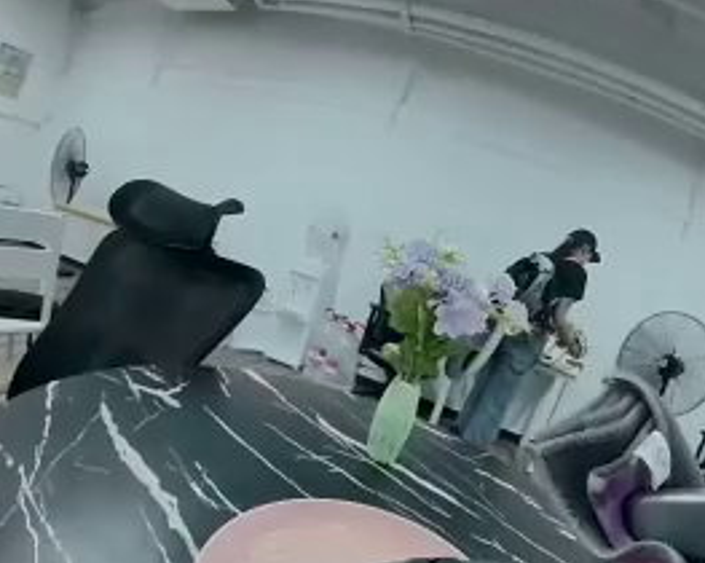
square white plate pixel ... square white plate not found
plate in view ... yes
